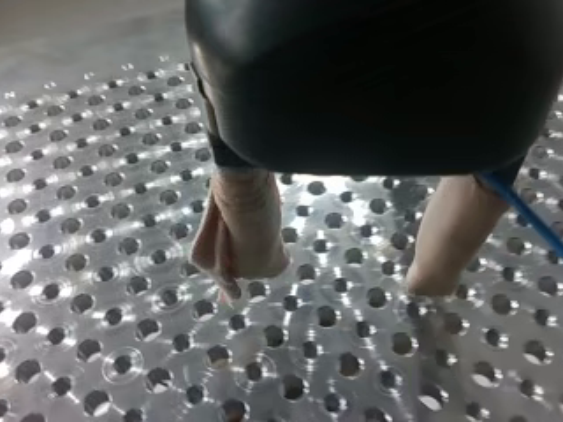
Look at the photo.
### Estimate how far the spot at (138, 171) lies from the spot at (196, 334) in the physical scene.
The distance of the spot at (196, 334) from the spot at (138, 171) is about 0.089 metres.

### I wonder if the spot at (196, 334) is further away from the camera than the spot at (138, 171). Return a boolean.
false

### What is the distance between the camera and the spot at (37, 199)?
The spot at (37, 199) has a depth from the camera of 0.237 metres.

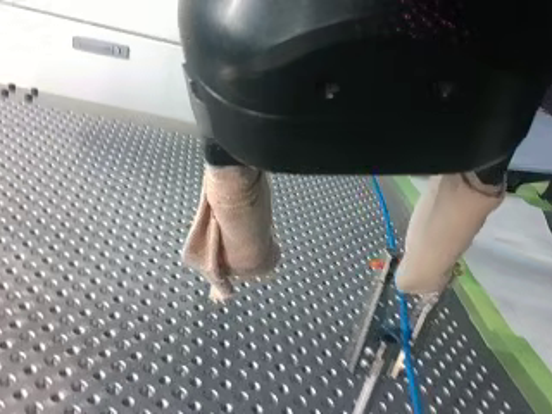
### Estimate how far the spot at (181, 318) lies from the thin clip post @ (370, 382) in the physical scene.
The distance of the thin clip post @ (370, 382) from the spot at (181, 318) is about 0.201 metres.

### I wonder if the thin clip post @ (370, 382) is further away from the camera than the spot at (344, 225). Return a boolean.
false

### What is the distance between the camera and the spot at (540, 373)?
The spot at (540, 373) has a depth from the camera of 0.444 metres.

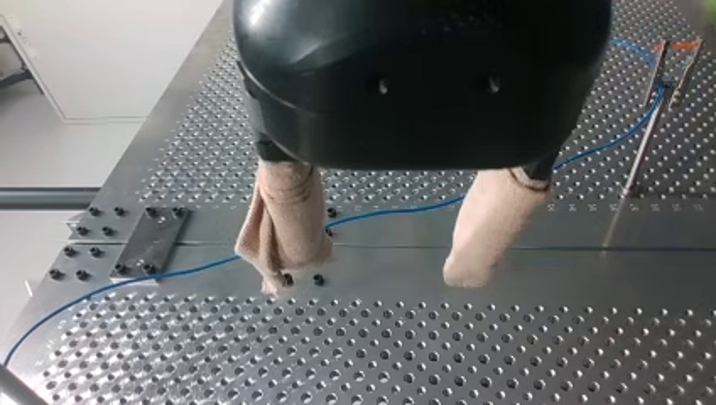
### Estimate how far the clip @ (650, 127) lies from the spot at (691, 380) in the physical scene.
The distance of the spot at (691, 380) from the clip @ (650, 127) is about 0.224 metres.

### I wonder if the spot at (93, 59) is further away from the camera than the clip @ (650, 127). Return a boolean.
true

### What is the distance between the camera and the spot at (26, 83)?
The spot at (26, 83) has a depth from the camera of 2.115 metres.

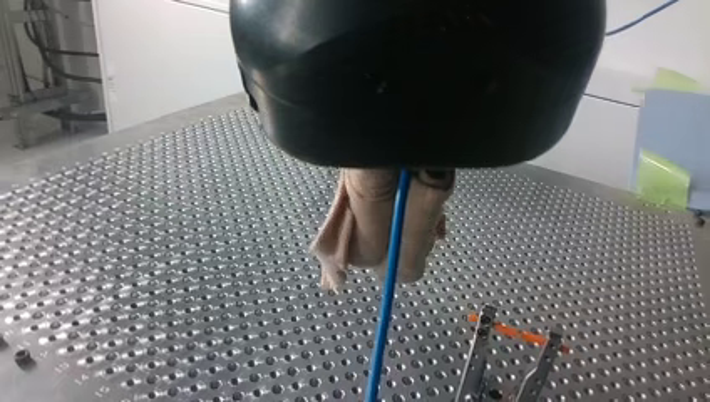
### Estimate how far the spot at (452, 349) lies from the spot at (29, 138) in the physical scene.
The distance of the spot at (29, 138) from the spot at (452, 349) is about 2.233 metres.

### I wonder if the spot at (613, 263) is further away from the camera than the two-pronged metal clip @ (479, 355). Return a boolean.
true

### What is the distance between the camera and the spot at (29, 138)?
The spot at (29, 138) has a depth from the camera of 2.087 metres.

